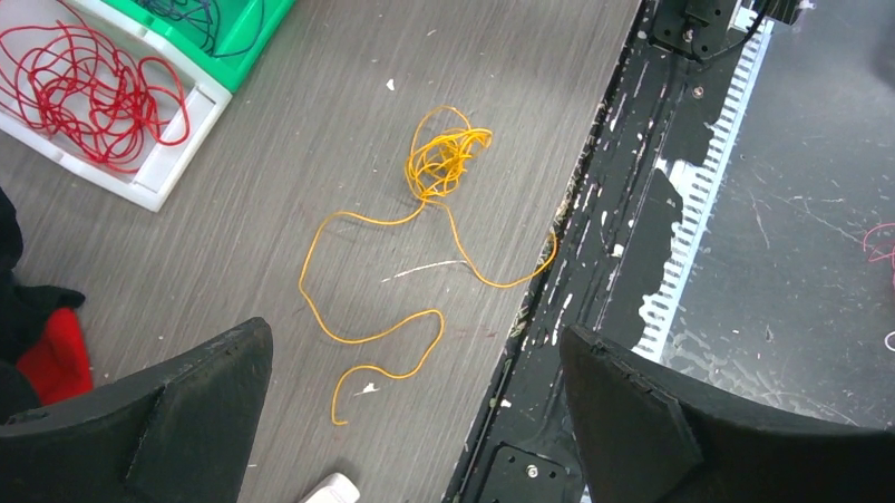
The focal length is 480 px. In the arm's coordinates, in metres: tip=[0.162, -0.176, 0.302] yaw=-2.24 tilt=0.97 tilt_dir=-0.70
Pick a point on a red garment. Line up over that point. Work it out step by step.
Red garment: pixel (52, 365)
Spot straight below the gripper: (401, 319)
Gap right in the picture ≈ -0.294 m
Gap up in the picture ≈ -0.039 m
Picture right, in the arm's axes = (cos(yaw), sin(yaw)) = (cos(-2.24), sin(-2.24)) = (-0.620, -0.784)
Picture up, in the arm's axes = (-sin(yaw), cos(yaw)) = (0.784, -0.620)
Move = gap right * picture right + gap up * picture up = -0.294 * (-0.620, -0.784) + (-0.039) * (0.784, -0.620) = (0.152, 0.255) m
Goal = tip + move = (0.162, -0.176) + (0.152, 0.255) = (0.314, 0.079) m
Length of the move = sqrt(0.152^2 + 0.255^2) = 0.297 m
Lined up before the move (within 0.02 m)? 0.297 >= 0.02, so no
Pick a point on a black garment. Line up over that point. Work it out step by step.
Black garment: pixel (0, 311)
Spot straight below the gripper: (401, 319)
Gap right in the picture ≈ -0.320 m
Gap up in the picture ≈ 0.005 m
Picture right, in the arm's axes = (cos(yaw), sin(yaw)) = (cos(-2.24), sin(-2.24)) = (-0.620, -0.784)
Picture up, in the arm's axes = (-sin(yaw), cos(yaw)) = (0.784, -0.620)
Move = gap right * picture right + gap up * picture up = -0.320 * (-0.620, -0.784) + 0.005 * (0.784, -0.620) = (0.202, 0.248) m
Goal = tip + move = (0.162, -0.176) + (0.202, 0.248) = (0.364, 0.072) m
Length of the move = sqrt(0.202^2 + 0.248^2) = 0.320 m
Lined up before the move (within 0.02 m)? 0.320 >= 0.02, so no
